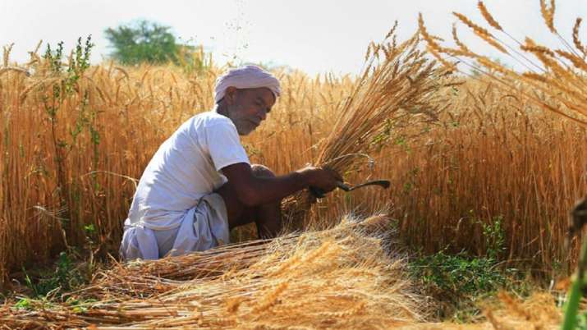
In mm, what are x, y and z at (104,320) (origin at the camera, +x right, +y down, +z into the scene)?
(-519, 428, 2238)

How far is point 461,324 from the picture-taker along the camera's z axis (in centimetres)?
189

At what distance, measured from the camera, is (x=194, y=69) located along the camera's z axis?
19.2 ft

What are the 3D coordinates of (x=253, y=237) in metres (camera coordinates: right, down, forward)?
(-0.19, 0.34, 3.82)

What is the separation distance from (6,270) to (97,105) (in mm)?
993

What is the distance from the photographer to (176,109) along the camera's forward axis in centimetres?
461

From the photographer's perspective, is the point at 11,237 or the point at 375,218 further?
the point at 11,237

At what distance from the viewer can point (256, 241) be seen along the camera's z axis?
9.16ft

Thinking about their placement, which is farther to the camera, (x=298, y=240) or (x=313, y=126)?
(x=313, y=126)

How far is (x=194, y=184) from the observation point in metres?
3.25

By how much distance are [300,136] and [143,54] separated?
2057 centimetres

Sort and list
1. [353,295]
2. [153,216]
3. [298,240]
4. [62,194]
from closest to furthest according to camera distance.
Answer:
[353,295], [298,240], [153,216], [62,194]

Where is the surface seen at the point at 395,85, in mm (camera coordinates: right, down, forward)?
(415, -323, 3316)

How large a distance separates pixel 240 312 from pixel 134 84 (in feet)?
11.7

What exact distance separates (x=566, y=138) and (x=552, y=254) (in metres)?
0.49

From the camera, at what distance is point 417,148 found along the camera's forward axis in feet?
13.2

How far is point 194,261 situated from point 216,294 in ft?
1.92

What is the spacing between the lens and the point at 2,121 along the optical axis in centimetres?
345

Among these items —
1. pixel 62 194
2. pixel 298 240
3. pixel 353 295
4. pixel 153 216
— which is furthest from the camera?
pixel 62 194

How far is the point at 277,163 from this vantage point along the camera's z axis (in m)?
4.14

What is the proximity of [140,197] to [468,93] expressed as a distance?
2.32 meters

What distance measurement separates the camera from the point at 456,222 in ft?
12.9

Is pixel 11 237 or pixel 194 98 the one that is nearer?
pixel 11 237
